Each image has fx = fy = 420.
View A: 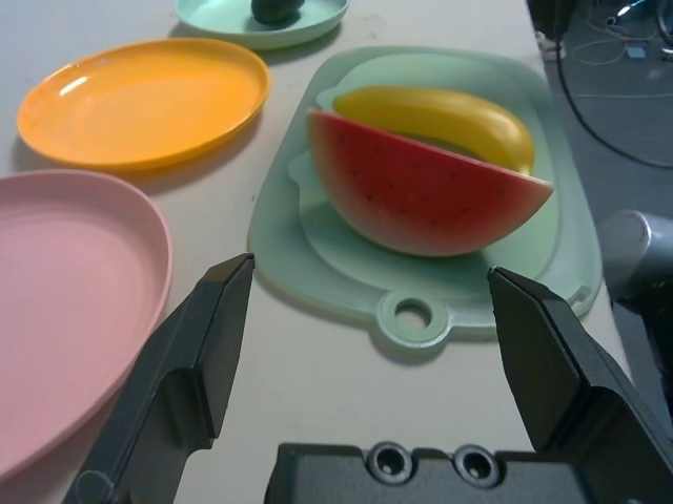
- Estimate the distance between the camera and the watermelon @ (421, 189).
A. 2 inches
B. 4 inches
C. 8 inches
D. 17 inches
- C. 8 inches
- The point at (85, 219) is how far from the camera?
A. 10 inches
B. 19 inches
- A. 10 inches
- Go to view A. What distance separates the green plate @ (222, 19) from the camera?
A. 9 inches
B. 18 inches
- B. 18 inches
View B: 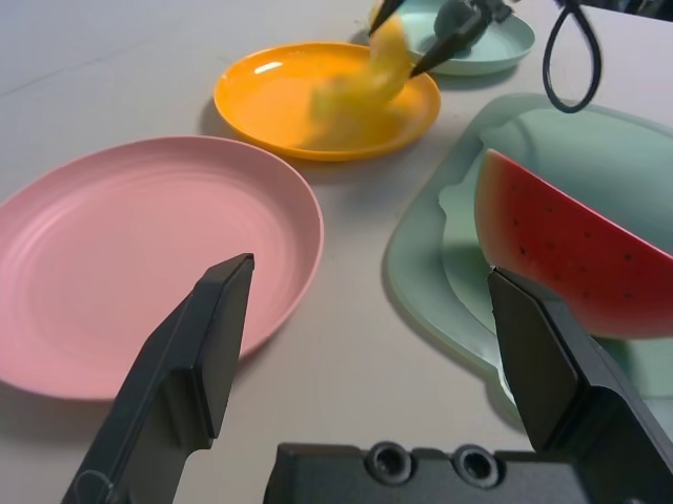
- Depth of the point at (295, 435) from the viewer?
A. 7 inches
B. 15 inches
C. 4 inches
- A. 7 inches
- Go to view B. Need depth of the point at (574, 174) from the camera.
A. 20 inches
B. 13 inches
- B. 13 inches
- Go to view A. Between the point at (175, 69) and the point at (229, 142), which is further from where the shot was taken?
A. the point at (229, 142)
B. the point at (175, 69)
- B. the point at (175, 69)
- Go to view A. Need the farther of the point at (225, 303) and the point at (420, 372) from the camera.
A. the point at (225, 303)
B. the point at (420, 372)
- B. the point at (420, 372)
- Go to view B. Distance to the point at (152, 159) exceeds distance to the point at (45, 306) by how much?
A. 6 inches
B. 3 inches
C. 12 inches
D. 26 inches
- B. 3 inches
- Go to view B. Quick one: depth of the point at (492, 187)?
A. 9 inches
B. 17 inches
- A. 9 inches
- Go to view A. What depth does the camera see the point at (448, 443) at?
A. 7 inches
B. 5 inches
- A. 7 inches
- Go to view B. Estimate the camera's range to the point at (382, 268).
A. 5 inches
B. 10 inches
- B. 10 inches
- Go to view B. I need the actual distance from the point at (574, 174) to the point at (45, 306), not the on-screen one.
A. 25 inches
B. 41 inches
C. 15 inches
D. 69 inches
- C. 15 inches
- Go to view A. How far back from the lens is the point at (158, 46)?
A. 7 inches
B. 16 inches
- B. 16 inches
